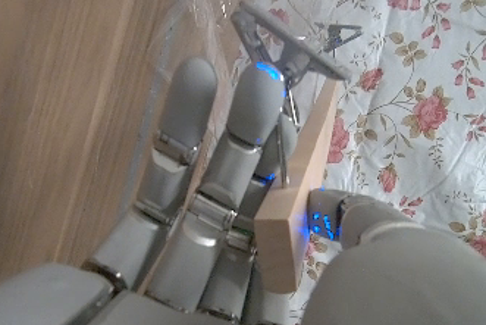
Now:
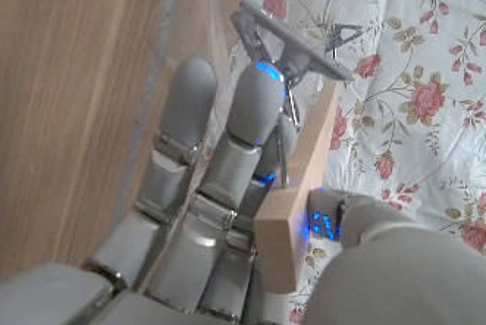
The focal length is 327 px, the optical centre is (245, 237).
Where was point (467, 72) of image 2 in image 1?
[470, 87]
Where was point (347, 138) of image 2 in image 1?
[349, 151]
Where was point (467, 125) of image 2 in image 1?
[470, 139]
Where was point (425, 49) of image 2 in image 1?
[427, 63]
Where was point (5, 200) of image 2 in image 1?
[2, 214]
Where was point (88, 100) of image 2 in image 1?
[90, 113]
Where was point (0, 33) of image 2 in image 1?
[1, 46]
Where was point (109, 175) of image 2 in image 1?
[110, 188]
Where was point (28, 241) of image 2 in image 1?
[26, 256]
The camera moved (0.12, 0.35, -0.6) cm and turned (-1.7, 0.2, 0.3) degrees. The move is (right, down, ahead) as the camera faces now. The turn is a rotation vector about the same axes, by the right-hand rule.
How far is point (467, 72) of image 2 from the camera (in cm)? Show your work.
In image 1: (470, 87)
Lens distortion: small, but non-square pixels can throw off triangulation
Depth ≈ 57.7 cm
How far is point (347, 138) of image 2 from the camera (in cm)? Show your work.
In image 1: (349, 151)
Lens distortion: small, but non-square pixels can throw off triangulation
Depth ≈ 61.2 cm
